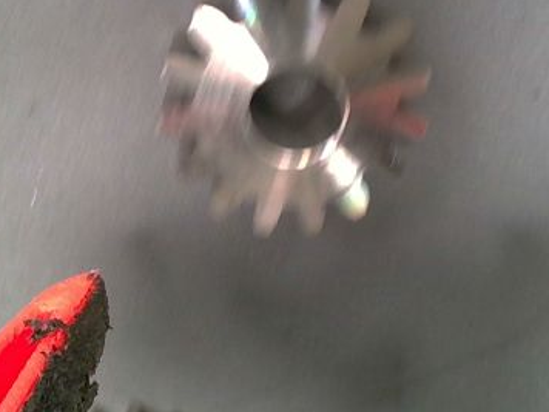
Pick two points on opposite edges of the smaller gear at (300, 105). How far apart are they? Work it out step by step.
Actual size ≈ 4.2 cm
Edges: (190, 24), (381, 166)
Apparent size = √((381 − 190)² + (166 − 24)²) = 238 px
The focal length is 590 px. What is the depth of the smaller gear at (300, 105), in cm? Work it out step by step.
Distance from the camera = focal length × actual size ÷ apparent size = 590 × 4.2 ÷ 238 = 10.4 cm
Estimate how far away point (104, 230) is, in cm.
12.3
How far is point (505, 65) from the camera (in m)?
0.122
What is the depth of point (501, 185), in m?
0.131
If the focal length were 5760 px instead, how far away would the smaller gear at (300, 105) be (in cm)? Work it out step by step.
Distance from the camera = focal length × actual size ÷ apparent size = 5760 × 4.2 ÷ 238 = 101.6 cm
